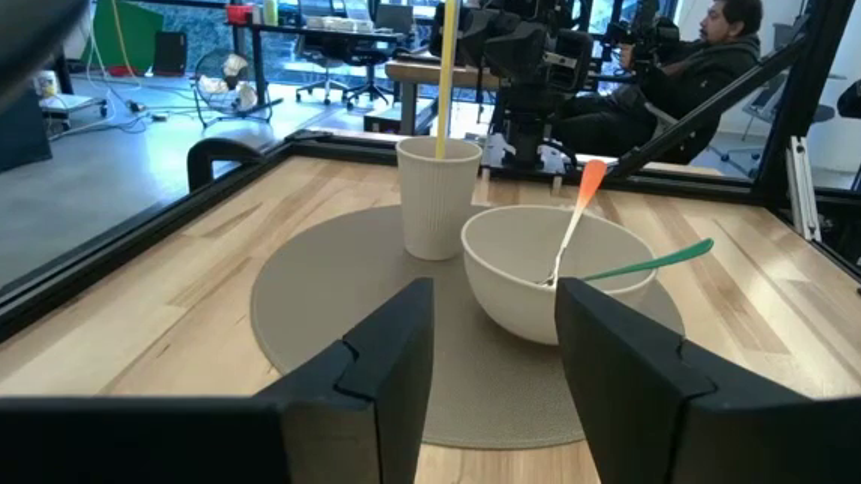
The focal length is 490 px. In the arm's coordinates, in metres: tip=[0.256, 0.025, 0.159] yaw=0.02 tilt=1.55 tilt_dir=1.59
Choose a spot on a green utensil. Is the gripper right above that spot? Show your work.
Green utensil: pixel (693, 251)
Spot straight below the gripper: below the image
Error right in the image ≈ 0.160 m
Error up in the image ≈ 0.214 m
Image right, in the arm's axes = (cos(yaw), sin(yaw)) = (cos(0.02), sin(0.02)) = (1.000, 0.020)
Image up, in the arm's axes = (-sin(yaw), cos(yaw)) = (-0.020, 1.000)
Move = error right * image right + error up * image up = 0.160 * (1.000, 0.020) + 0.214 * (-0.020, 1.000) = (0.156, 0.217) m
New position = tip + move = (0.256, 0.025) + (0.156, 0.217) = (0.412, 0.242) m
Length of the move = sqrt(0.156^2 + 0.217^2) = 0.267 m
Lined up (within 0.02 m)? 0.267 >= 0.02, so no
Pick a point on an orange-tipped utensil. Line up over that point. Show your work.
Orange-tipped utensil: pixel (595, 167)
Spot straight below the gripper: below the image
Error right in the image ≈ 0.126 m
Error up in the image ≈ 0.355 m
Image right, in the arm's axes = (cos(yaw), sin(yaw)) = (cos(0.02), sin(0.02)) = (1.000, 0.020)
Image up, in the arm's axes = (-sin(yaw), cos(yaw)) = (-0.020, 1.000)
Move = error right * image right + error up * image up = 0.126 * (1.000, 0.020) + 0.355 * (-0.020, 1.000) = (0.119, 0.358) m
New position = tip + move = (0.256, 0.025) + (0.119, 0.358) = (0.375, 0.383) m
Length of the move = sqrt(0.119^2 + 0.358^2) = 0.377 m
Lined up already (within 0.02 m)? 0.377 >= 0.02, so no
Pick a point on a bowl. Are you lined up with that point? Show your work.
Bowl: pixel (513, 235)
Spot straight below the gripper: below the image
Error right in the image ≈ 0.046 m
Error up in the image ≈ 0.312 m
Image right, in the arm's axes = (cos(yaw), sin(yaw)) = (cos(0.02), sin(0.02)) = (1.000, 0.020)
Image up, in the arm's axes = (-sin(yaw), cos(yaw)) = (-0.020, 1.000)
Move = error right * image right + error up * image up = 0.046 * (1.000, 0.020) + 0.312 * (-0.020, 1.000) = (0.040, 0.313) m
New position = tip + move = (0.256, 0.025) + (0.040, 0.313) = (0.296, 0.338) m
Length of the move = sqrt(0.040^2 + 0.313^2) = 0.316 m
Lined up (within 0.02 m)? 0.316 >= 0.02, so no
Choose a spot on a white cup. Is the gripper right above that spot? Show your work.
White cup: pixel (439, 181)
Spot straight below the gripper: below the image
Error right in the image ≈ -0.022 m
Error up in the image ≈ 0.337 m
Image right, in the arm's axes = (cos(yaw), sin(yaw)) = (cos(0.02), sin(0.02)) = (1.000, 0.020)
Image up, in the arm's axes = (-sin(yaw), cos(yaw)) = (-0.020, 1.000)
Move = error right * image right + error up * image up = -0.022 * (1.000, 0.020) + 0.337 * (-0.020, 1.000) = (-0.029, 0.337) m
New position = tip + move = (0.256, 0.025) + (-0.029, 0.337) = (0.227, 0.362) m
Length of the move = sqrt((-0.029)^2 + 0.337^2) = 0.338 m
Lined up (within 0.02 m)? 0.338 >= 0.02, so no
